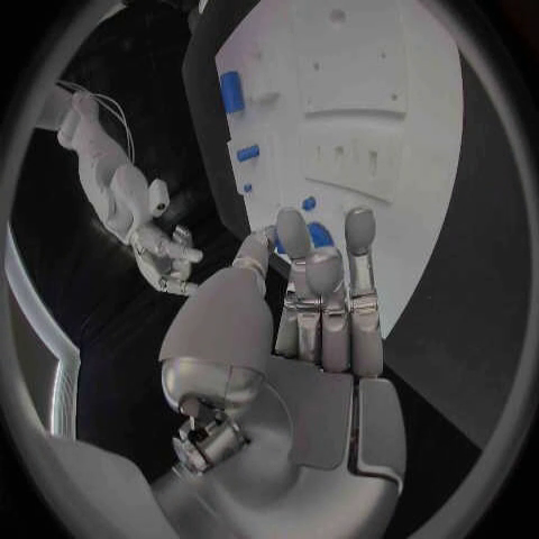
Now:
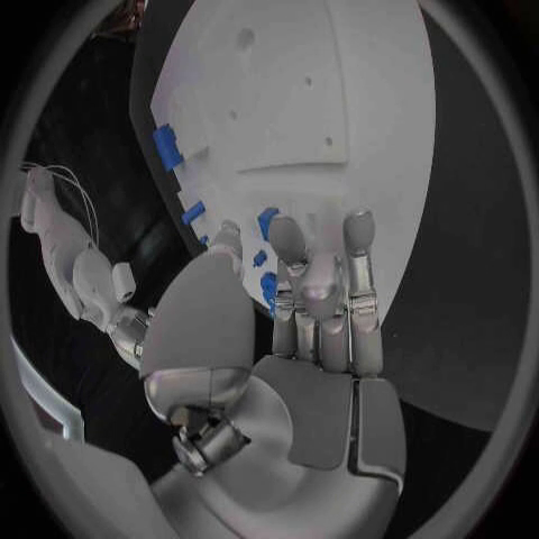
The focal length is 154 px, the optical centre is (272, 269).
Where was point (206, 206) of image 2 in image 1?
[260, 150]
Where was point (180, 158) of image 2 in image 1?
[242, 105]
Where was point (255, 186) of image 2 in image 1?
[321, 129]
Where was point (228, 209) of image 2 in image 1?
[285, 153]
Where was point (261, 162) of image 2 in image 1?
[333, 105]
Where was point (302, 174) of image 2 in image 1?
[368, 121]
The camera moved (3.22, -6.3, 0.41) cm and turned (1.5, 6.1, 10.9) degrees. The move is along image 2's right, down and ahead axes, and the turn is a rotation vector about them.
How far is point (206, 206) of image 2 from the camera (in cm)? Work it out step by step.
In image 1: (260, 150)
Lens distortion: too large to triangulate
Depth by eye ≈ 21.5 cm
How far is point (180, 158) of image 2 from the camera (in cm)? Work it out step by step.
In image 1: (242, 105)
Lens distortion: too large to triangulate
Depth by eye ≈ 19.4 cm
